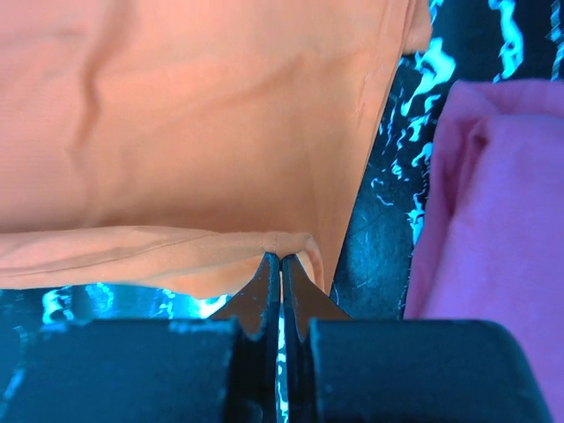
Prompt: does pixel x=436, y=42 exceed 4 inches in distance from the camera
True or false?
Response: true

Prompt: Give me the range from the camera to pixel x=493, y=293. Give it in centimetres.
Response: I'd estimate 19.1 centimetres.

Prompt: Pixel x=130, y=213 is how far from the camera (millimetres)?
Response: 254 millimetres, roughly.

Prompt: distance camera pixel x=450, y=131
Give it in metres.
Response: Pixel x=450, y=131 sits about 0.223 metres away.

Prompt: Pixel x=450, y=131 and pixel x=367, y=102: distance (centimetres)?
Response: I'd say 5.8 centimetres.

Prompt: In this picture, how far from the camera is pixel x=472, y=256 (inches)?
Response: Roughly 7.4 inches.

